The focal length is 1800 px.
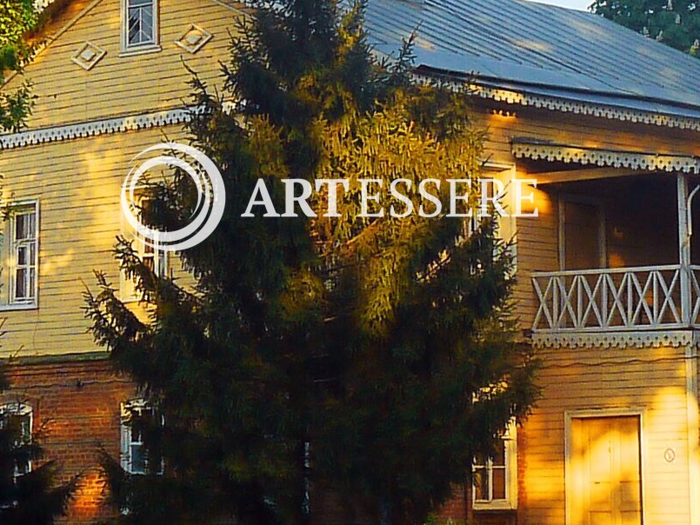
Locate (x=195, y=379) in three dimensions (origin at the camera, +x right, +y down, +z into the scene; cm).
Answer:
(-154, 116, 1801)

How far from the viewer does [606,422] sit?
23.1m

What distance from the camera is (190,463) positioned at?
18.4 metres

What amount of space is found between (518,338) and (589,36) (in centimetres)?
950

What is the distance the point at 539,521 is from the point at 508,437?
3.96ft

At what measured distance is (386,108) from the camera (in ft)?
61.2

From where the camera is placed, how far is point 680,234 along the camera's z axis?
2206cm

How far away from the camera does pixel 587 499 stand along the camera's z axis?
23318 mm

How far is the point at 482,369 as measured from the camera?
18192 millimetres

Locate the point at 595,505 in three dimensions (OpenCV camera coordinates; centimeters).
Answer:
(314, 311, 2327)

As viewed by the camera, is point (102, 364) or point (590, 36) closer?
point (102, 364)

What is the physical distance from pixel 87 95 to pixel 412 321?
898 centimetres

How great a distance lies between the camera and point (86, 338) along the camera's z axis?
81.9 ft

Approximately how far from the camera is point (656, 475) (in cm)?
2223

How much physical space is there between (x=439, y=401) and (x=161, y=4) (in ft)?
29.8

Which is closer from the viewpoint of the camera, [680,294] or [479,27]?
[680,294]

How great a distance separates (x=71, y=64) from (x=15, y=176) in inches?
73.8

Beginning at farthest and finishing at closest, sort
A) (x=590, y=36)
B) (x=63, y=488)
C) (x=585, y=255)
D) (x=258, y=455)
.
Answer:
(x=590, y=36) > (x=585, y=255) > (x=63, y=488) > (x=258, y=455)

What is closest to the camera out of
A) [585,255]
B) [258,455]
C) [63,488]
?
[258,455]

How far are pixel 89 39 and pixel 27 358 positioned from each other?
466 centimetres

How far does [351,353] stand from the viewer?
1839 centimetres

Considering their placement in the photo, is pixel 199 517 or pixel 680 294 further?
pixel 680 294

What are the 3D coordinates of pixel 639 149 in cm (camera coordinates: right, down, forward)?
(416, -162, 2590)
